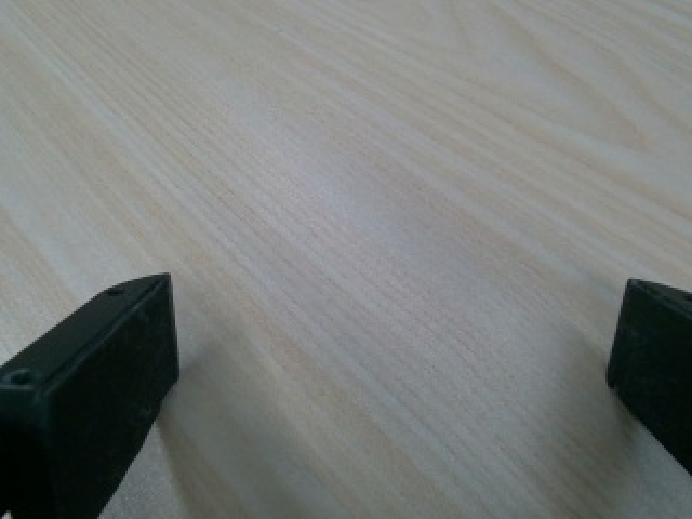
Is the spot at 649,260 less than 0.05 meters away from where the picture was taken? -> No
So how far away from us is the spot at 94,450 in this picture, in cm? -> About 6.1 centimeters
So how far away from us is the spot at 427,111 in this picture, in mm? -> About 133 millimeters
